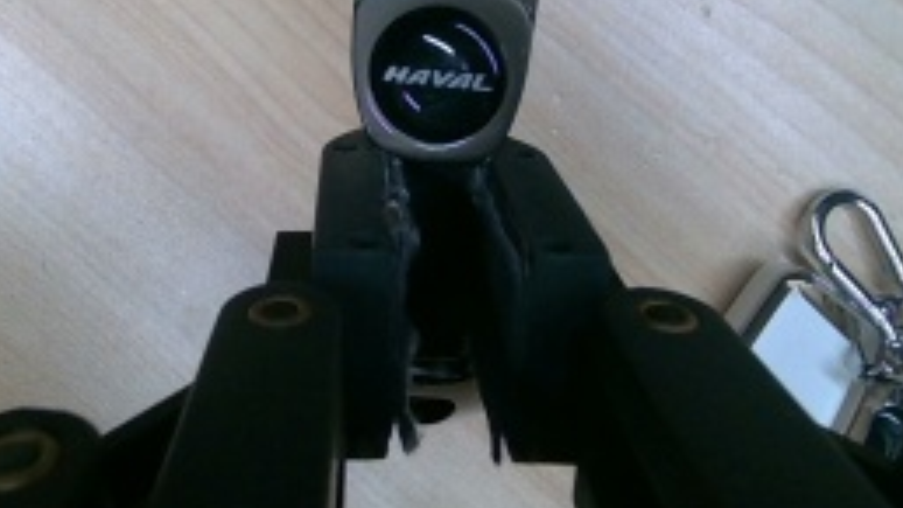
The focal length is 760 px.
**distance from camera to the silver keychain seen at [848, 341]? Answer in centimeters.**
Approximately 19.0 centimeters.

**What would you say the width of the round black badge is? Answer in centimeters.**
Approximately 1.4 centimeters.

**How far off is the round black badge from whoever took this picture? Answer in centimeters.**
Approximately 7.9 centimeters.

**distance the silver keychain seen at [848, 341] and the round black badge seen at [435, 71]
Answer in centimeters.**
Approximately 16.7 centimeters.

